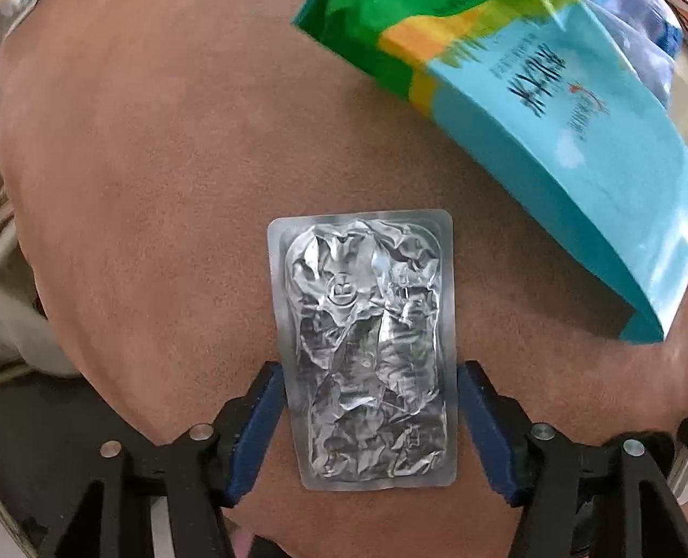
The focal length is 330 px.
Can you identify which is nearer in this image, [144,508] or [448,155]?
[144,508]

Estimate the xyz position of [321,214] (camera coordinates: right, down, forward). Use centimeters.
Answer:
(-0.8, -2.4, 12.2)

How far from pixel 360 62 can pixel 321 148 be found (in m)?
0.041

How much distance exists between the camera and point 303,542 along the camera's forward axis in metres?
0.133

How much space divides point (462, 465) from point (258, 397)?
96 millimetres

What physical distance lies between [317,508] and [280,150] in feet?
0.526

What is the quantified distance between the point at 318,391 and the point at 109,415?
123 mm

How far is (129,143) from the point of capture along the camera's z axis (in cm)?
13.0

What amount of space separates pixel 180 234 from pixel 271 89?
0.073m

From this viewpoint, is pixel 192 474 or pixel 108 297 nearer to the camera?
pixel 192 474

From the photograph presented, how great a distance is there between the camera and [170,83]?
127mm

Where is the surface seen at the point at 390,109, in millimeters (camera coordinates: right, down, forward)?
(18, -68, 120)

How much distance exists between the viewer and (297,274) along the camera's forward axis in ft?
0.382

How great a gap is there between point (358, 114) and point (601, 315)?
0.137 metres

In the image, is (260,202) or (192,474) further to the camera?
(260,202)

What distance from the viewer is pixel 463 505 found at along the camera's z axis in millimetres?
124

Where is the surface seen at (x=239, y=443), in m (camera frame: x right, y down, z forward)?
(-0.026, 0.040, 0.071)

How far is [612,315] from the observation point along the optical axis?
0.114 meters

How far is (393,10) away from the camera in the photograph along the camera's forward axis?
0.224ft

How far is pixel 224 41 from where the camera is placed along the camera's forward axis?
124 millimetres

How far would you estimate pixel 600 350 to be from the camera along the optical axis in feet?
0.379
